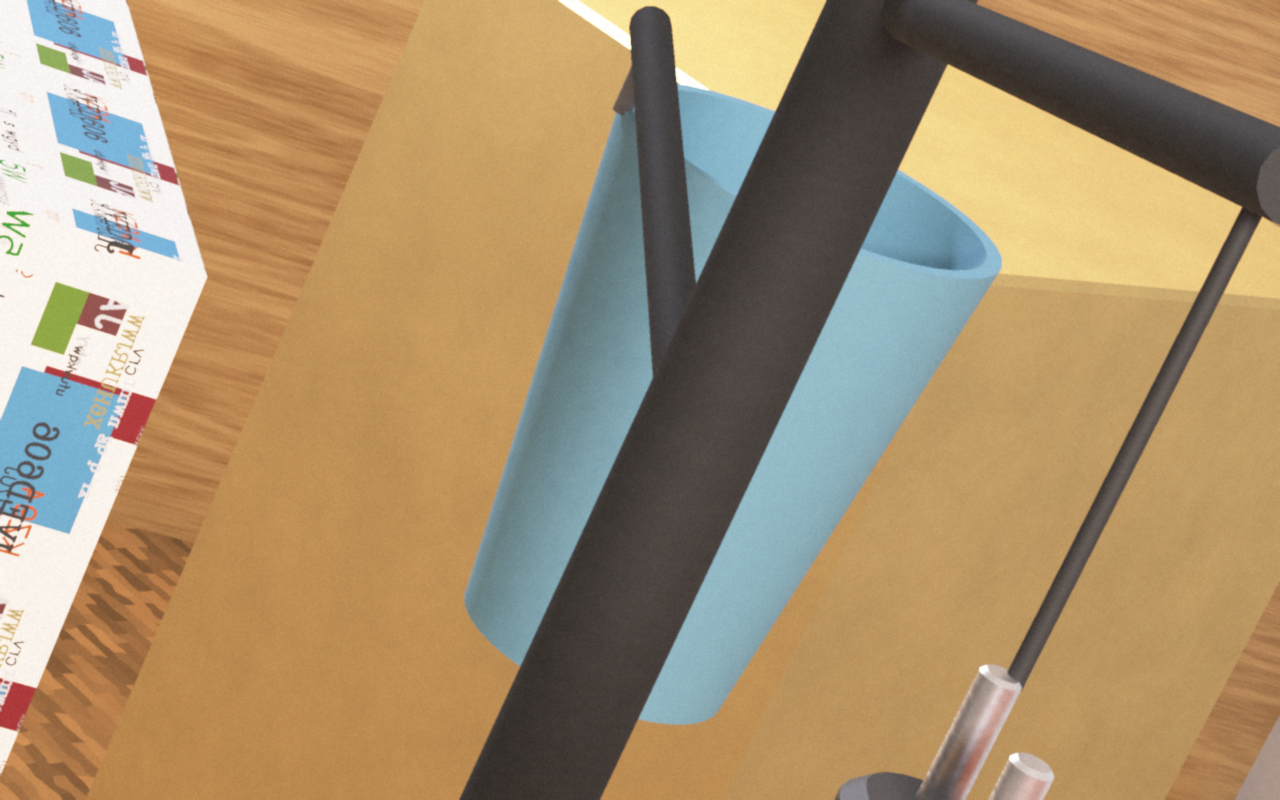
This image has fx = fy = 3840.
Q: How far is pixel [1003, 157] from pixel [831, 508] in inches? Answer in JSON.
A: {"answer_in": 46.9}
Q: Is pixel [831, 508] nearer to the point the photo was taken from than pixel [1003, 157]? Answer in JSON.
A: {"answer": true}
Q: How far is pixel [149, 774] from pixel [1057, 650] in inches? Answer in JSON.
A: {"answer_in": 18.2}
Q: From the camera, how far is pixel [1057, 650] in inches? Answer in JSON.
A: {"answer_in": 72.2}
